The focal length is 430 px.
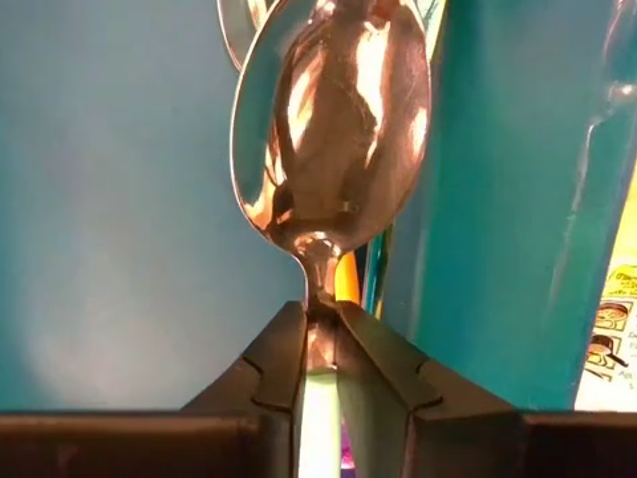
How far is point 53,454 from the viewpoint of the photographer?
3.4 cm

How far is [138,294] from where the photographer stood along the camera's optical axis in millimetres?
138

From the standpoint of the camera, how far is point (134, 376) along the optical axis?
0.477ft

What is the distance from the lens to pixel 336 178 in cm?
9.5

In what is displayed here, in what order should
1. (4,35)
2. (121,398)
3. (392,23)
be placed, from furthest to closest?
(121,398)
(4,35)
(392,23)

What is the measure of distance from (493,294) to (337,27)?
0.093m

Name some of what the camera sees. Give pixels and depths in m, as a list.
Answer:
- spoon (331, 133): 0.093 m

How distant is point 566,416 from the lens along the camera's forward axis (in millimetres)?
37

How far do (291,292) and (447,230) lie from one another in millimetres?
53

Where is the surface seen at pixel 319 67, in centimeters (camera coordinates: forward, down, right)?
(9.1, -3.6, 0.0)

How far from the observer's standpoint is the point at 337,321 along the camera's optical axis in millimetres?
98

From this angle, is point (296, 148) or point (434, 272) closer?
point (296, 148)

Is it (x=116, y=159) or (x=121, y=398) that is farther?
(x=121, y=398)

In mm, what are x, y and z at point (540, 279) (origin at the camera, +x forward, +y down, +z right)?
(136, 12, 67)

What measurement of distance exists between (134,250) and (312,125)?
7.6 centimetres

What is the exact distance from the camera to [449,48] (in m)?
0.123

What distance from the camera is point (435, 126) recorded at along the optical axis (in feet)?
0.421

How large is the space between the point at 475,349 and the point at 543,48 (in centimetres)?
9.1
